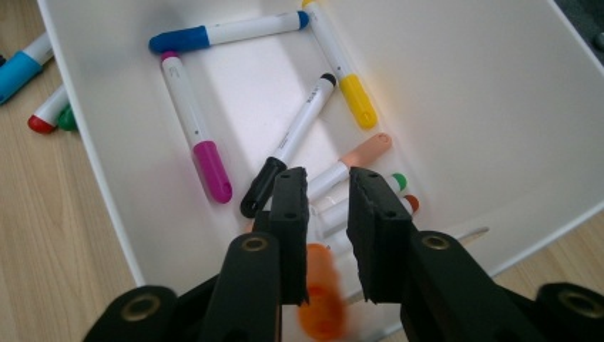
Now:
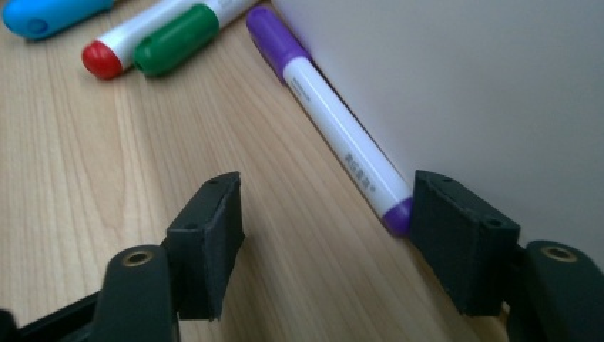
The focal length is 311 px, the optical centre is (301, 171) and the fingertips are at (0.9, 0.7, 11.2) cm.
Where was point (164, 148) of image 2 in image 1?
[81, 179]
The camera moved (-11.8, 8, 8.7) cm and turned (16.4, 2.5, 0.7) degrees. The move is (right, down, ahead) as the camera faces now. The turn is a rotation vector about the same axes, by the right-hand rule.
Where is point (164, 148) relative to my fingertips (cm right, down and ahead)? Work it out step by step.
In image 1: (81, 179)
Lens distortion: small
With the camera's turn undone = (81, 179) rotated by (-16.4, -2.5, -0.7) degrees = (48, 276)
Disparity in y = 276 − 148 = 128 px
Pixels from centre = 276 − 171 = 105 px
Depth = (focal length × move down − pixels from centre × move ahead) / disparity = (311 × 8 − 105 × 8.7) / 128 = (2488 − 913.5) / 128 = 1574.5 / 128 = 12.3 cm
Right of the camera = (x − centre x) × depth / focal length = (164 − 301) × 12.3 / 311 = -5.4 cm
Down from the camera = (y − centre y) × depth / focal length = (148 − 171) × 12.3 / 311 = -0.9 cm
Offset = (right, down, depth) − fingertips = (-5.4, -0.9, 12.3) − (0.9, 0.7, 11.2) = (-6.3, -1.6, 1.1) cm
If I closed now, would that point be between the fingertips? no
